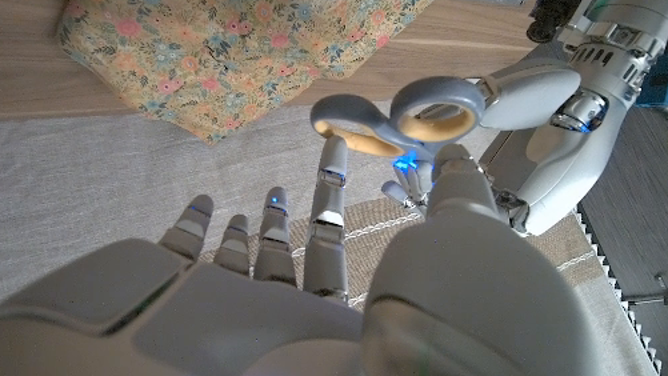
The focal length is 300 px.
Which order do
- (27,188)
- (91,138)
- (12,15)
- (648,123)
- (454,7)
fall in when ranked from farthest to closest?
1. (648,123)
2. (454,7)
3. (91,138)
4. (27,188)
5. (12,15)

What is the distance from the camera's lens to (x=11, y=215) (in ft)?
1.268

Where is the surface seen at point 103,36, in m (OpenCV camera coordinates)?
(-0.247, -0.148, 0.325)

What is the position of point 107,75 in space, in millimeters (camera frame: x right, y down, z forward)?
(-269, -122, 357)

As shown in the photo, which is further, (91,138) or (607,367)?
(607,367)

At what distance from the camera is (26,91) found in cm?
40.0

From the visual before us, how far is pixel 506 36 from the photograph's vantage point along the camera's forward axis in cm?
68.6

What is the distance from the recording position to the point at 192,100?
436 mm

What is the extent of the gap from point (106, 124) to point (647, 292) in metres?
2.212

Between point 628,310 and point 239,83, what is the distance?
1053mm

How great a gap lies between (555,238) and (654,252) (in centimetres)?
116.8

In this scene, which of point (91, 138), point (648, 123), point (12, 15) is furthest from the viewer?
point (648, 123)

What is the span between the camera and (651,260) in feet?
4.705

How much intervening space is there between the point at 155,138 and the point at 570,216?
1.007m

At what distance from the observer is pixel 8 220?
0.383 metres

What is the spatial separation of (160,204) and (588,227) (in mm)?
1045

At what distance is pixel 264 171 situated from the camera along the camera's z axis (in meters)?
0.554

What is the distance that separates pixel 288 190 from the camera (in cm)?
55.6

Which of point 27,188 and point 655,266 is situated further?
point 655,266

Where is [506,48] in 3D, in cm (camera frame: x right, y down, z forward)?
(40.6, -30.1, 73.4)

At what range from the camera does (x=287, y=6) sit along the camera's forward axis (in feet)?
1.191

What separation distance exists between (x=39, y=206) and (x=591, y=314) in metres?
1.110

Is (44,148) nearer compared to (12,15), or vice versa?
(12,15)
